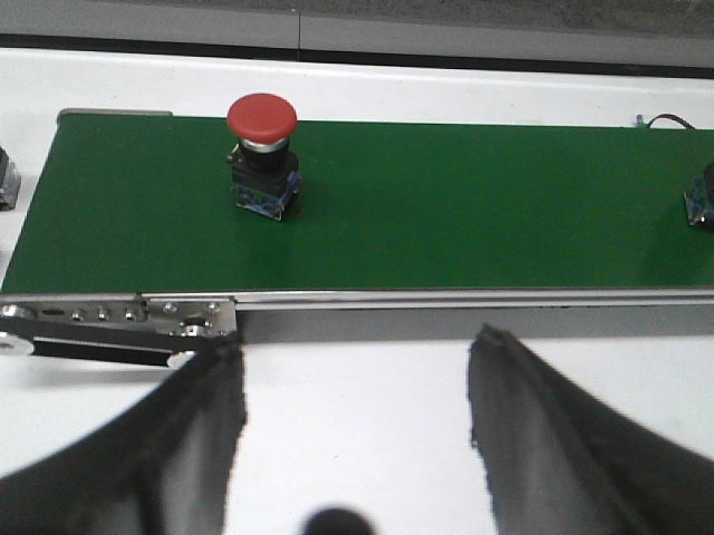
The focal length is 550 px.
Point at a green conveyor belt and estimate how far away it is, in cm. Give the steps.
Location: (420, 206)
Edges: (32, 203), (681, 199)
Size in pixels = sqrt((681 - 32)^2 + (203 - 199)^2) = 649 px
Real size: about 43.5 cm
Distance = focal length * real size / size in pixels = 550 * 43.5 / 649 = 36.9 cm
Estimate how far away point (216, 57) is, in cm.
54.7
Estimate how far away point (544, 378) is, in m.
0.090
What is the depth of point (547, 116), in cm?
54.3
